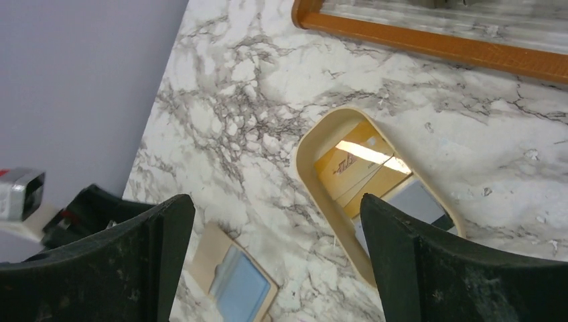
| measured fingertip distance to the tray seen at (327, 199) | 19.2 cm |
